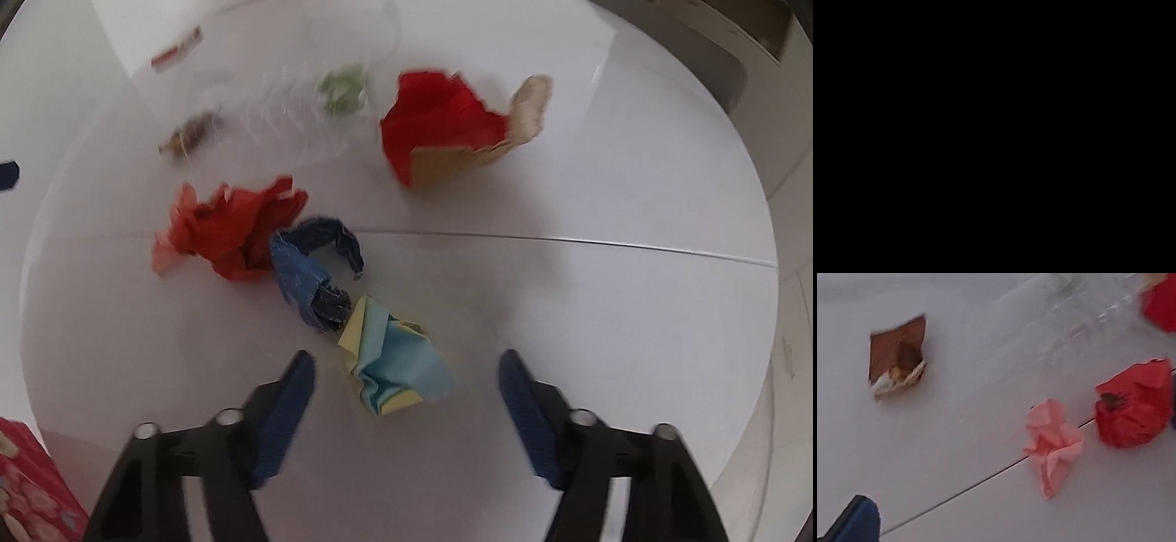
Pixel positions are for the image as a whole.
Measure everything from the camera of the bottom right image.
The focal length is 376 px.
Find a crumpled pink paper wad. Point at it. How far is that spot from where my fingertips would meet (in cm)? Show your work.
Where the fingertips would meet: at (1029, 502), depth ≈ 13.1 cm
Crumpled pink paper wad: at (1050, 445), depth ≈ 23.1 cm
Ahead = object depth - fingertip depth = 23.1 - 13.1 = 10.0 cm
Right of the fingertips ≈ 1.3 cm
Down from the fingertips ≈ -1.0 cm
Straight-line distance = √(ahead² + right² + down²) = √(10.0² + 1.3² + (-1.0)²) = 10.1 cm
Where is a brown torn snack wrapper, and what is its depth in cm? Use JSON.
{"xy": [898, 360], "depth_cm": 25.3}
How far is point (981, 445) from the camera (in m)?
0.245
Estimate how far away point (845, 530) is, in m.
0.089
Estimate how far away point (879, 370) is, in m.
0.256
